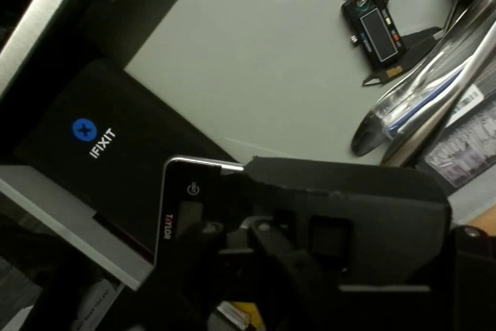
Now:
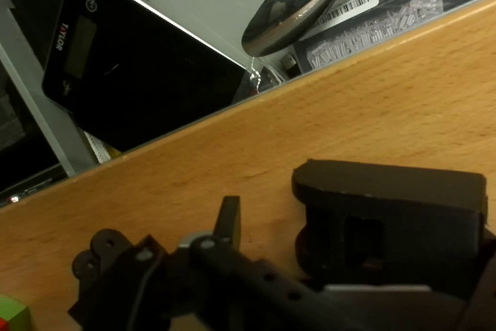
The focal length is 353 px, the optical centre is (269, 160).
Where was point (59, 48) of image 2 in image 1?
[167, 237]
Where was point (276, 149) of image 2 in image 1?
out of view
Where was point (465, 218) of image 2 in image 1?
on the gripper
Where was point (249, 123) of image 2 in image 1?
hidden
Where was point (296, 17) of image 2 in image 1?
[419, 138]
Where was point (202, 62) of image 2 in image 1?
hidden
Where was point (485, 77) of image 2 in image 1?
out of view
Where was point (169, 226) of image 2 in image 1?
out of view
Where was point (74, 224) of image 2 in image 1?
out of view
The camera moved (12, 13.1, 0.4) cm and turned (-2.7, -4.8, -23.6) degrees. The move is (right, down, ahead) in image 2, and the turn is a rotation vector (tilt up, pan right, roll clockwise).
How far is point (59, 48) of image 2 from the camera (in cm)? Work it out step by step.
In image 1: (167, 237)
Lens distortion: small
With the camera's turn undone = (167, 237) rotated by (2.7, 4.8, 23.6) degrees = (180, 179)
Parallax in y = 179 - 48 = 131 px
Pixels from centre = 179 - 160 = 19 px
Depth = (focal length × move down - pixels from centre × move ahead) / parallax = (353 × 13.1 - 19 × 0.4) / 131 = (4624.3 - 7.6) / 131 = 4616.7 / 131 = 35.2 cm
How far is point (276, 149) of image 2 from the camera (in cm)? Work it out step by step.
In image 1: out of view, so can't triangulate
Depth by eye ≈ 19.8 cm
